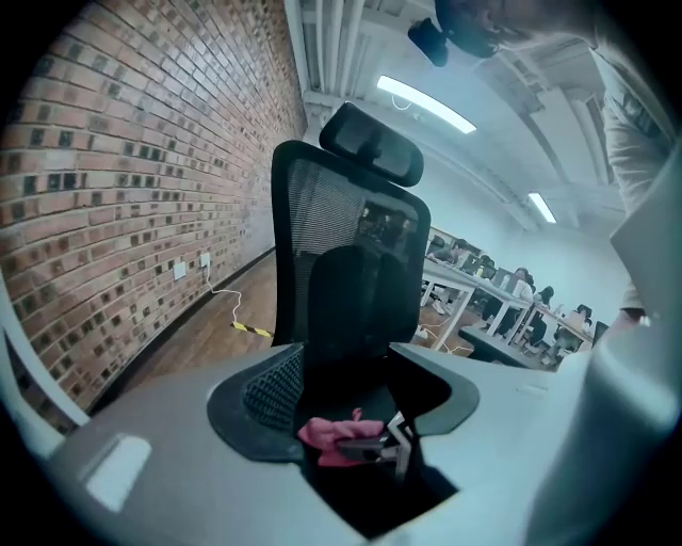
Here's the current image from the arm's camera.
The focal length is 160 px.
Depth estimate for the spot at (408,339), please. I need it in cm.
48.7cm.
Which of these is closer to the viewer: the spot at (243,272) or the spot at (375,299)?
The spot at (375,299).
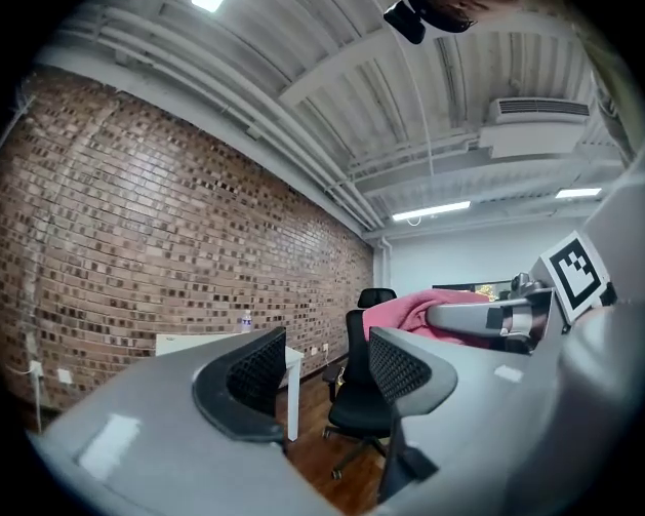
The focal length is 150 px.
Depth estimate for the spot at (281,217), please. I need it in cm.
157.0cm.
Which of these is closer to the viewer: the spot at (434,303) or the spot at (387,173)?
The spot at (434,303).
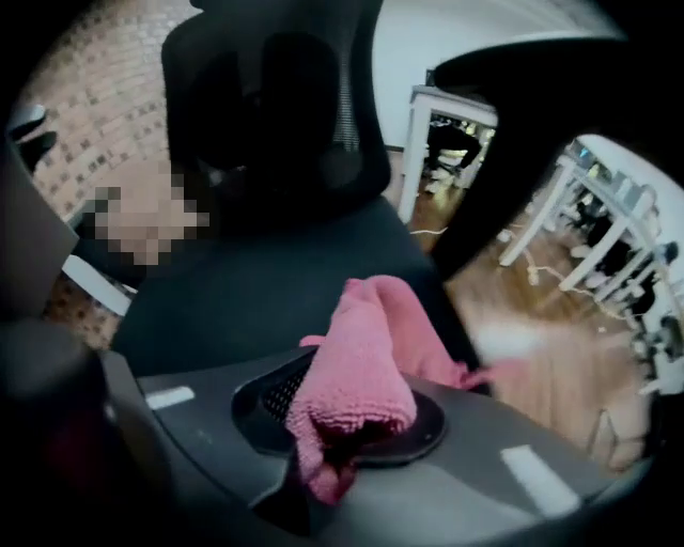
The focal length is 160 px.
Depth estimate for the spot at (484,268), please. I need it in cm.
75.4cm.
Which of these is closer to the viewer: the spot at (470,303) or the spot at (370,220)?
The spot at (370,220).
